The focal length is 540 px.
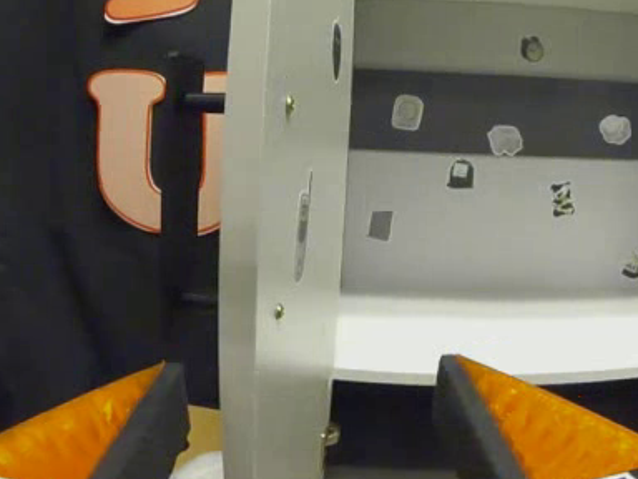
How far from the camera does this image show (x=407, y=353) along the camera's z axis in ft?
1.703

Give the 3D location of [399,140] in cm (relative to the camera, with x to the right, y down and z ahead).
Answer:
(11.8, -16.0, 75.1)

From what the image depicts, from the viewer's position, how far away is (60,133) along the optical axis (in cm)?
98.8

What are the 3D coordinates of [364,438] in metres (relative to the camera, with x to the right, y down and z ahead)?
(0.057, 0.290, 0.632)

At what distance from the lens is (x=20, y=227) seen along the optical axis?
3.286ft

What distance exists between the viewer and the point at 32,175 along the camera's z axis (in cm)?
101.0

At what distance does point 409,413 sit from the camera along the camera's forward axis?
27.19 inches

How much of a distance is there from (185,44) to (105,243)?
19.07 inches

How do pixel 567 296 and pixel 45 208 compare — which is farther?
pixel 45 208

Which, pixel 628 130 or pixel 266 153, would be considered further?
pixel 628 130

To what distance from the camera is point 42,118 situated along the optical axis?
0.992 metres

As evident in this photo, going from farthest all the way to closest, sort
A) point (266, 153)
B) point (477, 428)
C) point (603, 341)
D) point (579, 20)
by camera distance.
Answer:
1. point (579, 20)
2. point (603, 341)
3. point (266, 153)
4. point (477, 428)

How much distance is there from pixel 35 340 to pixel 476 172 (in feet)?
3.184

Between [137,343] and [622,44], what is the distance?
110.8 centimetres

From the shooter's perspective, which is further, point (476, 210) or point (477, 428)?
point (476, 210)

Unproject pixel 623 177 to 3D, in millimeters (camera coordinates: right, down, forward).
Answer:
(462, -83, 709)

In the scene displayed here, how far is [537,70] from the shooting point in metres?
0.698

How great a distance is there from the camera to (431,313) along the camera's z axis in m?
0.649

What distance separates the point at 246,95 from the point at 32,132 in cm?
101.8

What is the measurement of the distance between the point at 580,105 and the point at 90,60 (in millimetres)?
910

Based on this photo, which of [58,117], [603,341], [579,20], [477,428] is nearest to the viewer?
[477,428]

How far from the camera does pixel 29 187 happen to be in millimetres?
1008

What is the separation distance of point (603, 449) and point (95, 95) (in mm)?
1058
